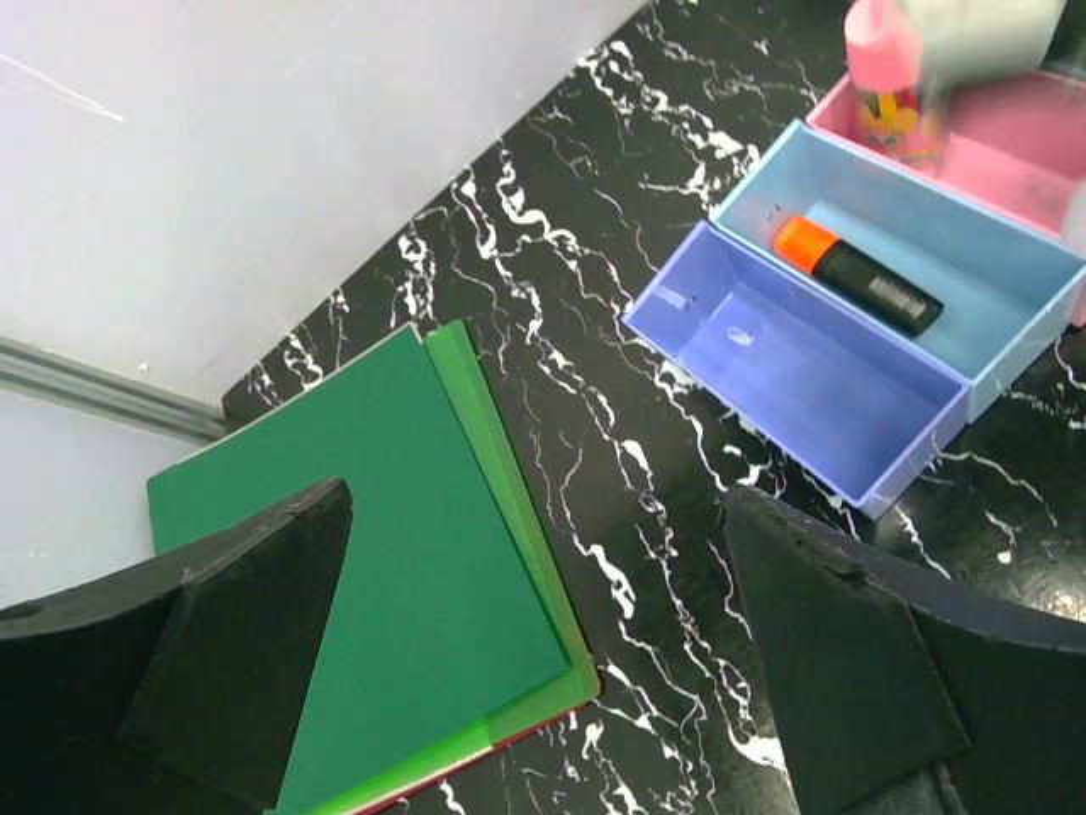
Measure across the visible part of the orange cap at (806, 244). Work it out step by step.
True span: about 3.1 cm
Edges: (782, 229), (822, 255)
Apparent span = sqrt((822 - 782)^2 + (255 - 229)^2) = 48 px
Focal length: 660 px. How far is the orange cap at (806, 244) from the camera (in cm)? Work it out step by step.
Depth = focal length * true span / apparent span = 660 * 3.1 / 48 = 42.6 cm
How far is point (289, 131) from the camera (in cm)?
52.2
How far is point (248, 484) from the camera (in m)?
0.551
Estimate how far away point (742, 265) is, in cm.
39.7
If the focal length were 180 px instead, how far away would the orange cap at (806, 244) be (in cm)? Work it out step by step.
Depth = focal length * true span / apparent span = 180 * 3.1 / 48 = 11.6 cm
